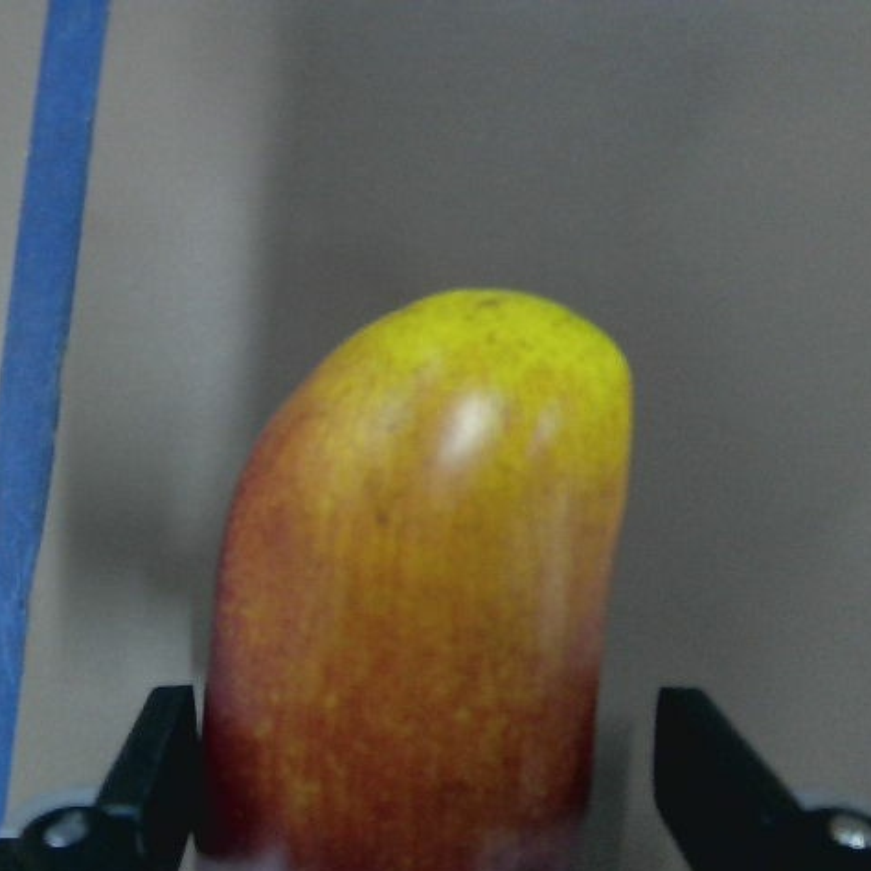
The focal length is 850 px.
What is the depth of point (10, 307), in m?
0.154
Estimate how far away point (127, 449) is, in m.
0.158
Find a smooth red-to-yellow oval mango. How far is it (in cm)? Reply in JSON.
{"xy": [430, 504], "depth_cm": 11.0}
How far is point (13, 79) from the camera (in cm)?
14.8
